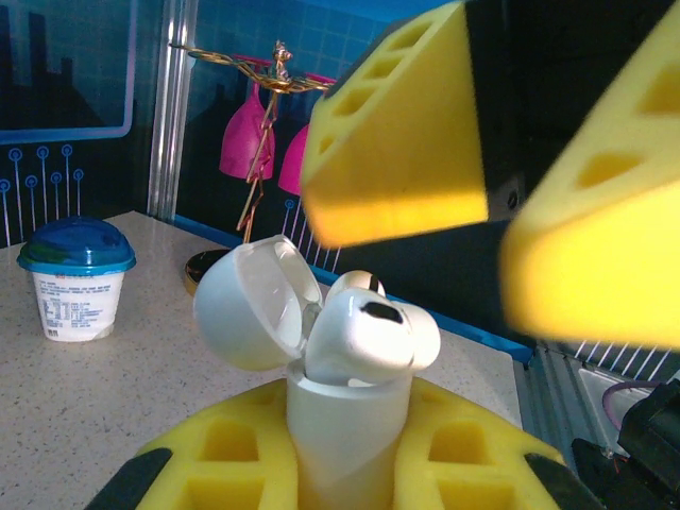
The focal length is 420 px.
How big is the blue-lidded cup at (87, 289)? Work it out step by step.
Physical size ~ 12.8 cm
Opposite edges: (61, 220), (105, 335)
Apparent size = sqrt((105 - 61)**2 + (335 - 220)**2) = 123 px
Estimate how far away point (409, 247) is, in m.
0.697
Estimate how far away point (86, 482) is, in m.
0.305
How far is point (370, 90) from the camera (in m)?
0.094
